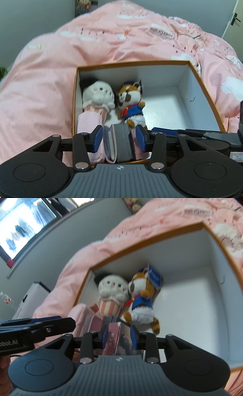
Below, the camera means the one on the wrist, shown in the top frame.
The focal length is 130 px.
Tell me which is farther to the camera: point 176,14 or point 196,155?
point 176,14

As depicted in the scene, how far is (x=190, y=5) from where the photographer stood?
4.497ft

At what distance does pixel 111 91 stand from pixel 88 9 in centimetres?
207.4

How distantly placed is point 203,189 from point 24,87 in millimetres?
297

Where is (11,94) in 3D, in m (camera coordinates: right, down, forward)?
(-0.224, -0.009, 0.194)

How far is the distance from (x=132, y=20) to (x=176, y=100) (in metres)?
0.580

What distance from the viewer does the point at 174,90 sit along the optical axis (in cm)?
40.0

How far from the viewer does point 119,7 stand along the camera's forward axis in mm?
892

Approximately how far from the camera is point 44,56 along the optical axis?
0.276m

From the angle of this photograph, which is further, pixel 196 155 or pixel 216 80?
pixel 216 80

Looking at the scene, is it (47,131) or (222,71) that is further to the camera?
(222,71)

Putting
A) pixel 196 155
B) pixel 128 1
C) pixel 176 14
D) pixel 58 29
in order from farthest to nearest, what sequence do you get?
pixel 176 14 → pixel 128 1 → pixel 58 29 → pixel 196 155

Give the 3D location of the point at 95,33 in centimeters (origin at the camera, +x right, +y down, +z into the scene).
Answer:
(-12.7, -31.8, 56.0)

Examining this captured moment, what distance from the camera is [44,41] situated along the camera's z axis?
32.1cm

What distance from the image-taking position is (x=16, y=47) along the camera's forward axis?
95.4 centimetres

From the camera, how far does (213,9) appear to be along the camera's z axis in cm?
126.5

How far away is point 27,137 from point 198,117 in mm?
384

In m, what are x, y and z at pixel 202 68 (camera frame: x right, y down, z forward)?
(0.364, -0.138, 0.489)

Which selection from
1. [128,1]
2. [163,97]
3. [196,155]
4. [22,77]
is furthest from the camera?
[128,1]

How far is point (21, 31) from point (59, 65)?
50.68 inches

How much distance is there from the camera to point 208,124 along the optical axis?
26.3 cm

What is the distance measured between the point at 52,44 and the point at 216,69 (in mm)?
619

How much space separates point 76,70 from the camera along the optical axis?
276mm
